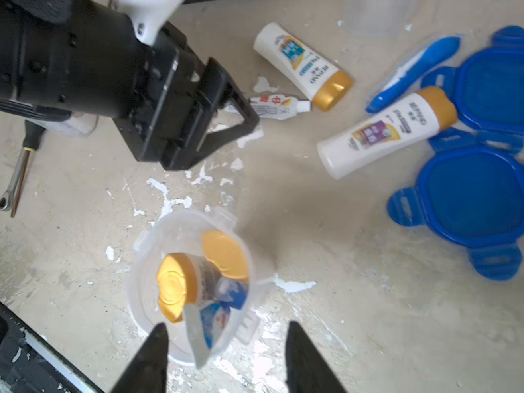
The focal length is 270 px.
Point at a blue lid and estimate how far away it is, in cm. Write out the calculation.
Pixel: (477, 194)
Edge pixels: (450, 240), (499, 149)
Span in pixels = √((499 - 450)² + (240 - 149)²) = 103 px
Real span ≈ 8.6 cm
Depth = focal length · real span / span in pixels = 270 · 8.6 / 103 = 22.5 cm
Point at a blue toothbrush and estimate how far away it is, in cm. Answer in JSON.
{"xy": [442, 50], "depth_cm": 26.4}
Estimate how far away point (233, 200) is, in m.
0.307
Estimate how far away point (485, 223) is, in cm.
22.8
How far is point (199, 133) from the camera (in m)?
0.163
